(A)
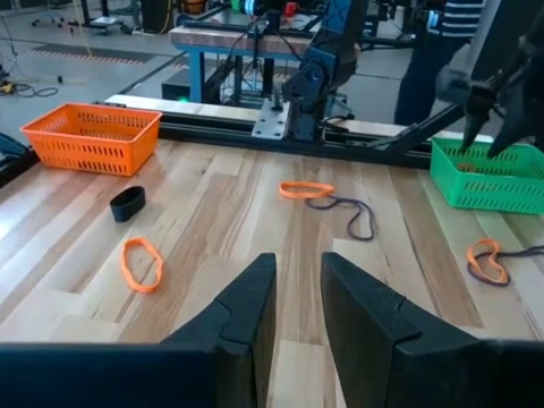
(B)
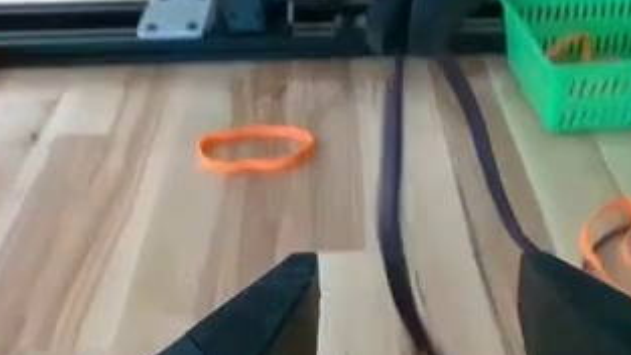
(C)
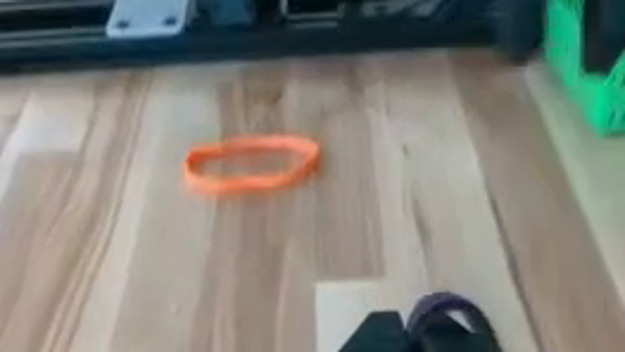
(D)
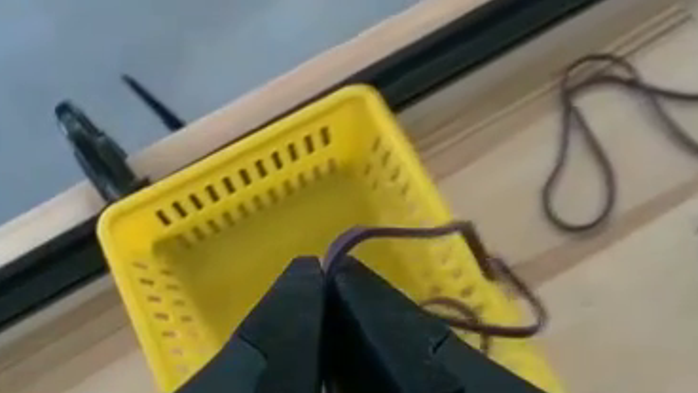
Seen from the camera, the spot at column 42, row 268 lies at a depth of 251 mm.
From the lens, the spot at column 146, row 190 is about 217 mm away.
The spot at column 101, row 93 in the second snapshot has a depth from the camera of 478 mm.
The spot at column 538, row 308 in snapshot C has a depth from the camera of 326 mm.
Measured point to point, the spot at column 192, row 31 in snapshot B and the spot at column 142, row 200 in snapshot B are 165 mm apart.
